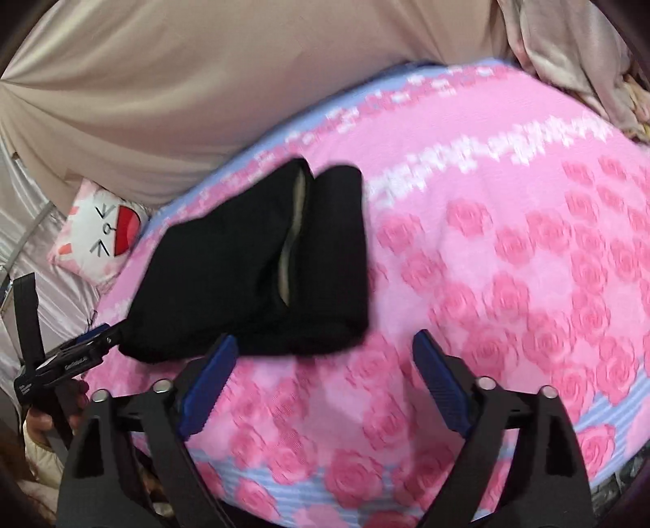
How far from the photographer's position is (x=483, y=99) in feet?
0.869

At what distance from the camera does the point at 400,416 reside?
110 millimetres

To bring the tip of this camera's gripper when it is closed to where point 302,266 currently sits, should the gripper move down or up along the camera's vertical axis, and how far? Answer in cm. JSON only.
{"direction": "up", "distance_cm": 3.4}

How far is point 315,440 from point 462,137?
31.6cm

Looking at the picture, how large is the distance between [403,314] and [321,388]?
6.9 cm

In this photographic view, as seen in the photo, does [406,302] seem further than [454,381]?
Yes

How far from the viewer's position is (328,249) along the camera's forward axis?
17.2cm

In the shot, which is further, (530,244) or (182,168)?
(182,168)

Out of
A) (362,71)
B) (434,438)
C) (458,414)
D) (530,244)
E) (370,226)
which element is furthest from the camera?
(362,71)

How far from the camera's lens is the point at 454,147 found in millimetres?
221

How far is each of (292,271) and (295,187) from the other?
0.299 feet

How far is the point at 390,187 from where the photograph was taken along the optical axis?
0.229 meters

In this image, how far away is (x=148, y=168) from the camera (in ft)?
1.939

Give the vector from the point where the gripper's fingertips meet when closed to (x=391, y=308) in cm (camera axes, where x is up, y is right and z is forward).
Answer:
(0.7, 4.2, 2.6)

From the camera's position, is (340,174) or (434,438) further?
(340,174)

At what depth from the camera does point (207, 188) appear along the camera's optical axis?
62.2 centimetres

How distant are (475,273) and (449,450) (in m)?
0.106

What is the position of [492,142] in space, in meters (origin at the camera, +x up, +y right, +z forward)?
(0.130, 0.180, 0.199)

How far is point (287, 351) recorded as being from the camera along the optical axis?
155 mm

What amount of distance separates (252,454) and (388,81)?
0.668 m

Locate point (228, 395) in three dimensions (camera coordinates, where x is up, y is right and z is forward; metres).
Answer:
(-0.105, -0.077, 0.166)

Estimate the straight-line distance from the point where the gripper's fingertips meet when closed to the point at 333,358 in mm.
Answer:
33

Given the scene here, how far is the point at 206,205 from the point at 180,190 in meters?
0.305

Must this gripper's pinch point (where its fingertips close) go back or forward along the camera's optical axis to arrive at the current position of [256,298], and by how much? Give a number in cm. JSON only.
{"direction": "forward", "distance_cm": 3.3}

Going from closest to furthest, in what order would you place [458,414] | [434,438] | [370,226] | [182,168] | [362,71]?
1. [458,414]
2. [434,438]
3. [370,226]
4. [362,71]
5. [182,168]

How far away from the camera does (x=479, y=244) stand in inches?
5.81

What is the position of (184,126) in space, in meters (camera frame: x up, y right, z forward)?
(0.347, -0.358, 0.487)
